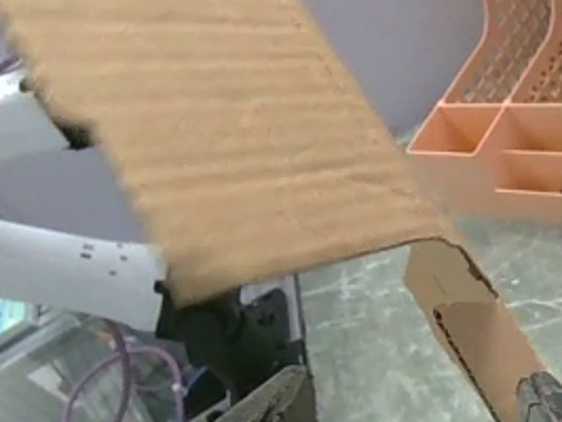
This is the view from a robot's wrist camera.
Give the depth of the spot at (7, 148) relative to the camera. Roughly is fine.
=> I'd estimate 0.62 m.
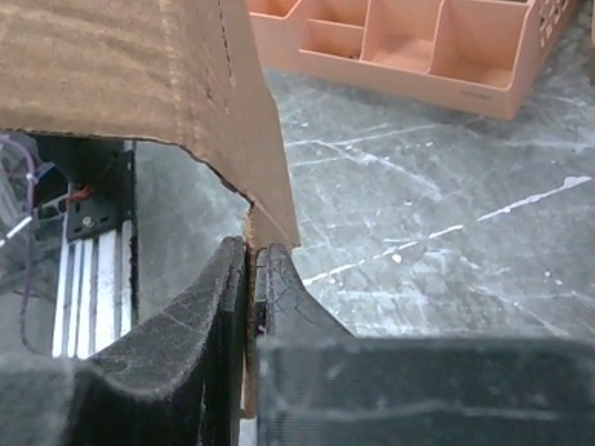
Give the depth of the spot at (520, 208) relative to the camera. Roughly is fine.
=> I'd estimate 0.52 m.
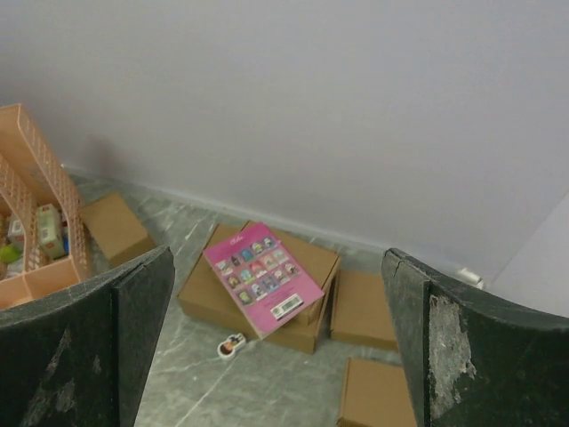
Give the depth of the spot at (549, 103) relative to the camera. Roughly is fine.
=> I'd estimate 0.44 m.
